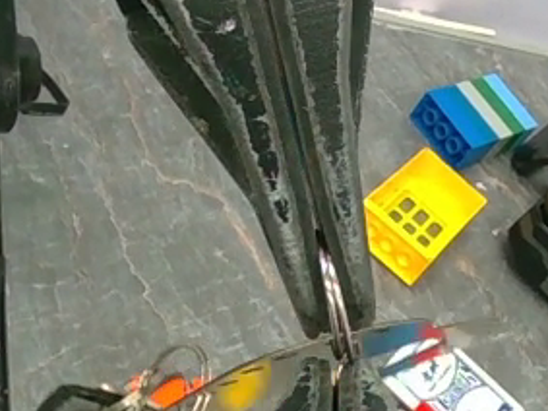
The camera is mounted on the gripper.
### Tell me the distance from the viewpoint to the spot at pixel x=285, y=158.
Approximately 131 mm

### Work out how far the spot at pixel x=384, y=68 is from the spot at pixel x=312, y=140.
Approximately 630 mm

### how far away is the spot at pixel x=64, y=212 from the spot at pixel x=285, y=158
Approximately 416 mm

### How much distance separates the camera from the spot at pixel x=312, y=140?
Approximately 129 mm

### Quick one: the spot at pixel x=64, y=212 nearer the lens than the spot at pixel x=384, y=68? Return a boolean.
True

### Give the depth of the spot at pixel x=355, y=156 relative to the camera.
Approximately 134 mm

